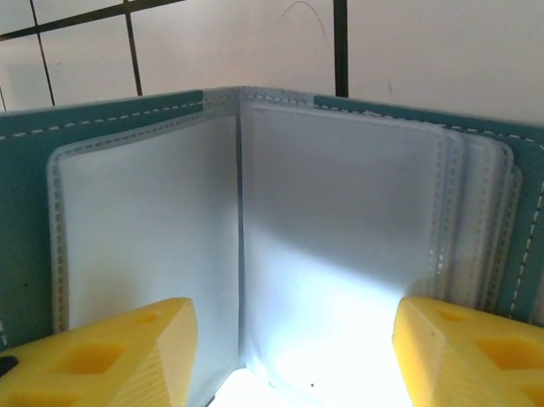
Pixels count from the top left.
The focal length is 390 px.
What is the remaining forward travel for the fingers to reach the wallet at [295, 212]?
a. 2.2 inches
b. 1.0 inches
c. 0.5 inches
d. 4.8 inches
b

